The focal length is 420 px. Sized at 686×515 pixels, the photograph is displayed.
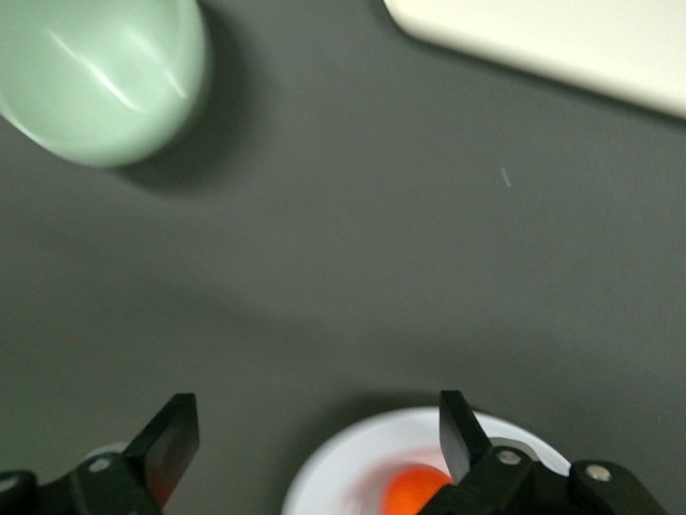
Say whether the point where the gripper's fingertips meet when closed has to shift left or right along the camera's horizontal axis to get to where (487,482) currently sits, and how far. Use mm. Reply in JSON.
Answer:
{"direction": "right", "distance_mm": 43}

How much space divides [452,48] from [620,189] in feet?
0.46

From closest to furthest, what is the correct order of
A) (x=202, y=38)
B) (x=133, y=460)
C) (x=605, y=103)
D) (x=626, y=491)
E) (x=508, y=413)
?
1. (x=626, y=491)
2. (x=133, y=460)
3. (x=202, y=38)
4. (x=605, y=103)
5. (x=508, y=413)

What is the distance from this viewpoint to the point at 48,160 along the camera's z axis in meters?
0.31

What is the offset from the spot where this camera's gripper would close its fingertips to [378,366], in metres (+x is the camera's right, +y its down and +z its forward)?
(0.034, 0.014, 0.140)

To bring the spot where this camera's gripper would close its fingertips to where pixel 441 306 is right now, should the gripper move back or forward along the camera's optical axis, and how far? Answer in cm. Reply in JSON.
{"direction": "forward", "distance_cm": 12.8}

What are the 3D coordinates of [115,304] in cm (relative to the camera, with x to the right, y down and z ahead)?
(-17.9, 3.3, 32.0)

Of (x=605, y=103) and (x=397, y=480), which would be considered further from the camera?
(x=397, y=480)

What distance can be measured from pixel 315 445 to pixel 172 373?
0.412 ft

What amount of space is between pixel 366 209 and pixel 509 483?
0.21 metres

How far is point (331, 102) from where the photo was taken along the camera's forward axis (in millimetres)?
276

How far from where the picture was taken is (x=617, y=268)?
0.28m

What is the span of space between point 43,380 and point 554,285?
1.322 ft

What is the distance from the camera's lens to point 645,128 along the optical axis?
0.26 metres

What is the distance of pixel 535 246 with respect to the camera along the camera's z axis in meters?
0.28

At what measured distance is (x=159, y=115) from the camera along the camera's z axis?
25.1 cm

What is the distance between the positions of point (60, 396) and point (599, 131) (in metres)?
0.45

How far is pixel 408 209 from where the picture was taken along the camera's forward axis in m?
0.28

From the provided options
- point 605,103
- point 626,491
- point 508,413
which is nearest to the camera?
point 626,491

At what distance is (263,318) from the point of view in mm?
308

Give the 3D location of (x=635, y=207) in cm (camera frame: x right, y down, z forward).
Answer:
(18.8, -3.5, 26.8)

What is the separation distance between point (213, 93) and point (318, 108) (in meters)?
0.07

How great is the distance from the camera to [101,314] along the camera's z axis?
0.32m

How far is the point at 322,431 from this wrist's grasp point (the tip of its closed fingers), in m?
0.17

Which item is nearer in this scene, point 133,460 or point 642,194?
point 133,460

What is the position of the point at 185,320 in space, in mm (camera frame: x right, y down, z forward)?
(-122, 44, 315)

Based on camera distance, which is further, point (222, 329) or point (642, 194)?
point (222, 329)
